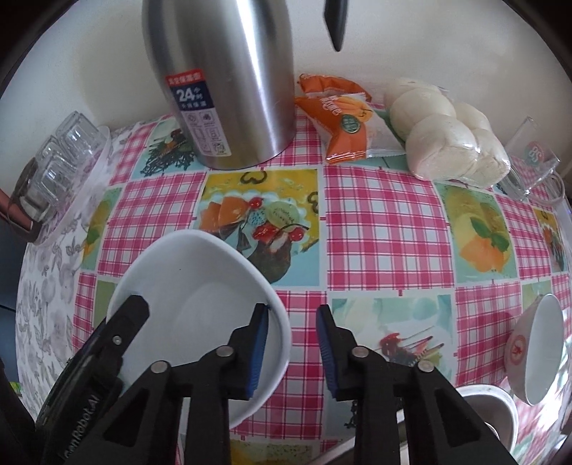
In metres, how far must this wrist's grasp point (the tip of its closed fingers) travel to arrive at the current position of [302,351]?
0.04

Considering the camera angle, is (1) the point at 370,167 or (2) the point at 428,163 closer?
(2) the point at 428,163

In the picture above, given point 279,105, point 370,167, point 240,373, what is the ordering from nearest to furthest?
point 240,373 → point 279,105 → point 370,167

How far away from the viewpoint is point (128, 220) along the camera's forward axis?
0.20 metres

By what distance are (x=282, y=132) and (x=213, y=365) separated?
20.8 centimetres

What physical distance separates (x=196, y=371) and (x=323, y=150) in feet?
0.74

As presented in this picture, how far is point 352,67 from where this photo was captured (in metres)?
0.23

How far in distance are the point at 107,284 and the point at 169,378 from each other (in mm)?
189

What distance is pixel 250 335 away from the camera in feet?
0.29

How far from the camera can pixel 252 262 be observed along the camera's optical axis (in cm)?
17.8

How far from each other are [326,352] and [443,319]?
0.14 m

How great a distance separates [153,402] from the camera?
49 mm

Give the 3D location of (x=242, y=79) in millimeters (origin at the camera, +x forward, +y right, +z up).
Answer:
(126, -36, 130)

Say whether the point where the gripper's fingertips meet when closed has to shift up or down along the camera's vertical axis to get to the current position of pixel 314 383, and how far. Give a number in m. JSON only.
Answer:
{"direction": "down", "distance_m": 0.063}

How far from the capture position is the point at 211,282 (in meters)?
0.17

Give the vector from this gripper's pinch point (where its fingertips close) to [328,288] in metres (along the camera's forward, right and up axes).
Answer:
(0.038, 0.029, 0.008)

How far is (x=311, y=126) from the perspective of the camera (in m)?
0.23

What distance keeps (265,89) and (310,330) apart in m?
0.20

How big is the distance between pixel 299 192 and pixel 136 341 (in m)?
0.18

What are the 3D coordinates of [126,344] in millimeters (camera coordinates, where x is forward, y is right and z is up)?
(95, -97, -55)

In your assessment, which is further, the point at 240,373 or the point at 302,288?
the point at 302,288

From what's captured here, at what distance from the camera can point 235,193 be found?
20.3cm

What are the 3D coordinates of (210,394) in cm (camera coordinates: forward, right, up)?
(5.6, -2.5, -4.5)

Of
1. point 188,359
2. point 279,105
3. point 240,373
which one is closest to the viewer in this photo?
point 240,373

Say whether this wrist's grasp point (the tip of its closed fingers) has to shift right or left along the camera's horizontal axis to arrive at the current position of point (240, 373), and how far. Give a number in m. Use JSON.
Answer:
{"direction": "left", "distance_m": 0.019}

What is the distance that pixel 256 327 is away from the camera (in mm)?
94
